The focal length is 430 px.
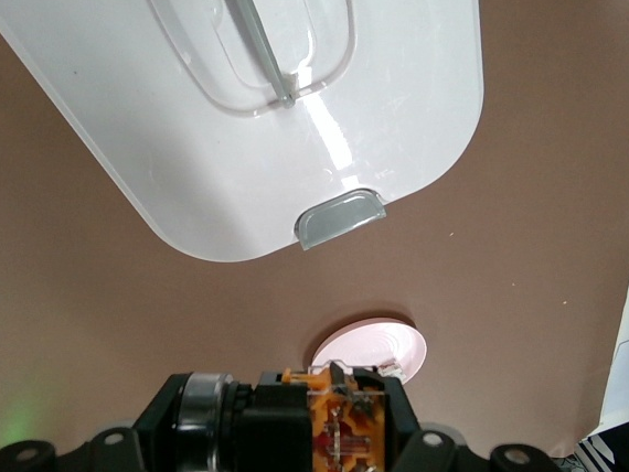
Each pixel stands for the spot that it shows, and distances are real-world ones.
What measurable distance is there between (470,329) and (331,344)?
241 millimetres

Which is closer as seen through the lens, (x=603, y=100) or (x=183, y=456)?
(x=183, y=456)

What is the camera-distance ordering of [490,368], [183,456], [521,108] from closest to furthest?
[183,456], [521,108], [490,368]

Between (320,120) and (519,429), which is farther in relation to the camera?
(519,429)

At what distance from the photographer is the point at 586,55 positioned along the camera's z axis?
0.45 metres

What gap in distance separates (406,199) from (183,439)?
41.9cm

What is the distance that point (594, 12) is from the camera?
424 mm

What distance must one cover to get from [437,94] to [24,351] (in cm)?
53.7

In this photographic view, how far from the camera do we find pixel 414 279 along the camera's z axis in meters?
0.58

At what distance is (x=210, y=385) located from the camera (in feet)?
0.45

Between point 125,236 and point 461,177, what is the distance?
0.38 metres

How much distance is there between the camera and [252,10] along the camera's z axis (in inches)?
7.42

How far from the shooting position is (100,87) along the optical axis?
0.22m

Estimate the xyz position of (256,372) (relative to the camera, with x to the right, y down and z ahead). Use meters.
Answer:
(-0.085, 0.200, 0.621)

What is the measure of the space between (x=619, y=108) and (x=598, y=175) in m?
0.09

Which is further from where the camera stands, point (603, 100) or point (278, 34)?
point (603, 100)

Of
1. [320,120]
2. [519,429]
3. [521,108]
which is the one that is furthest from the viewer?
[519,429]

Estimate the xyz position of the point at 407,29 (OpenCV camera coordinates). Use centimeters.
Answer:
(5.2, -11.6, 24.2)

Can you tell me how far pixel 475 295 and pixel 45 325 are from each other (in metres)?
0.57

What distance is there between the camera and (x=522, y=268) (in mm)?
624

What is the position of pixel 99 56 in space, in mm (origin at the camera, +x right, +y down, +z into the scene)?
(-108, -90, 215)

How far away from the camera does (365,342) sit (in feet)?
2.01

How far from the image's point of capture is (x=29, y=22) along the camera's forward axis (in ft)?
0.66
